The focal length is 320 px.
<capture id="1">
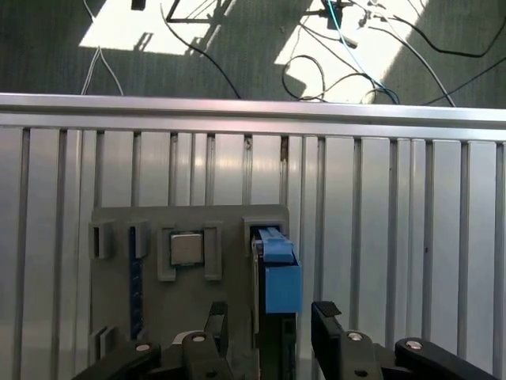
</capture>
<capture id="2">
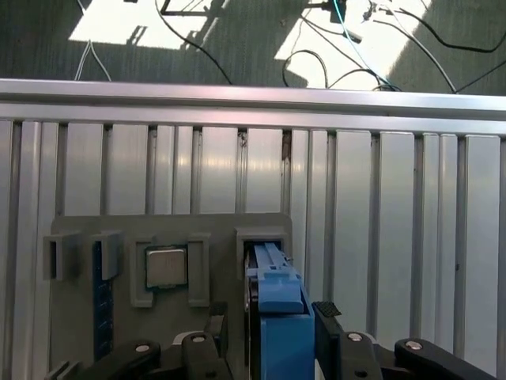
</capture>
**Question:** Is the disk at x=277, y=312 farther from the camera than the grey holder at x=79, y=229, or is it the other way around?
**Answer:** the grey holder

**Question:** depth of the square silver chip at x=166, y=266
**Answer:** 25.8 centimetres

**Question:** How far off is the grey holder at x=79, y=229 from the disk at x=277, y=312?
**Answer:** 21.3 centimetres

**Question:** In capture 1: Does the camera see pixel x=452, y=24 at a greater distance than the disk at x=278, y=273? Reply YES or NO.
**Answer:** YES

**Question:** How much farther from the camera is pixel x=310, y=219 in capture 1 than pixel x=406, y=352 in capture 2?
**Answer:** 23.5 centimetres

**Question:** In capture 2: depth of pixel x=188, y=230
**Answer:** 26.7 centimetres

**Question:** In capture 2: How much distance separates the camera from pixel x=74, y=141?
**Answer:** 27.7 centimetres

